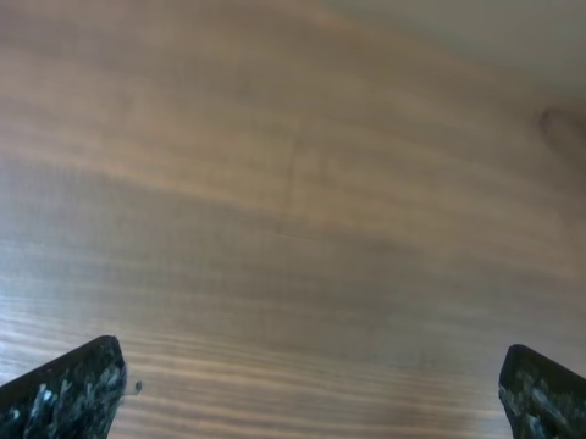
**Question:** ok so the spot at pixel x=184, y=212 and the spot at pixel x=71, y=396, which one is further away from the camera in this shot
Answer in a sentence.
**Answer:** Checking the spot at pixel x=184, y=212 against the spot at pixel x=71, y=396, the farther from the camera turns out to be the spot at pixel x=184, y=212.

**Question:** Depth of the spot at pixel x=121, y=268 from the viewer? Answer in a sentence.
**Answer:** From where the picture was taken, the spot at pixel x=121, y=268 is about 303mm away.

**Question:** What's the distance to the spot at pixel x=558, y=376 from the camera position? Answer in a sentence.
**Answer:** The spot at pixel x=558, y=376 lies at roughly 72mm from the camera.

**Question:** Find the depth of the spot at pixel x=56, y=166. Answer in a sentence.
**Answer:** The distance between the lens and the spot at pixel x=56, y=166 is 331mm.

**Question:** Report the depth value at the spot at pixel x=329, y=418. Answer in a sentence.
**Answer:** Relative to the camera, the spot at pixel x=329, y=418 sits at a depth of 288mm.

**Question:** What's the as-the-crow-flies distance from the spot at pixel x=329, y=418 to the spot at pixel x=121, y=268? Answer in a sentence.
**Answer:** The estimated distance from the spot at pixel x=121, y=268 to the spot at pixel x=329, y=418 is 190mm.

